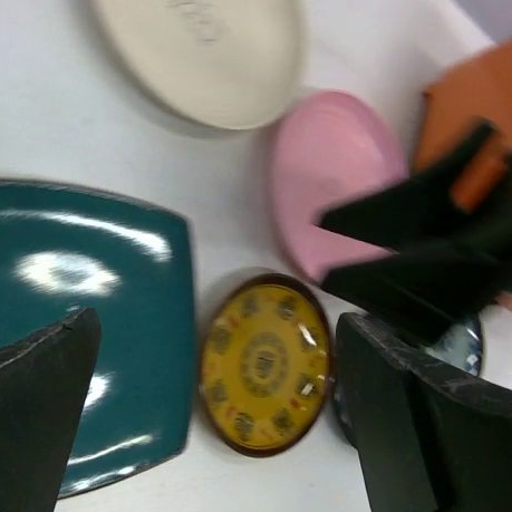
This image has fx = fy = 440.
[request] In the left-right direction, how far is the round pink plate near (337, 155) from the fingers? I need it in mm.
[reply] 111 mm to the right
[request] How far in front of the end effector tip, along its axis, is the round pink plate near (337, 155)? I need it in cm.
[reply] 29.1 cm
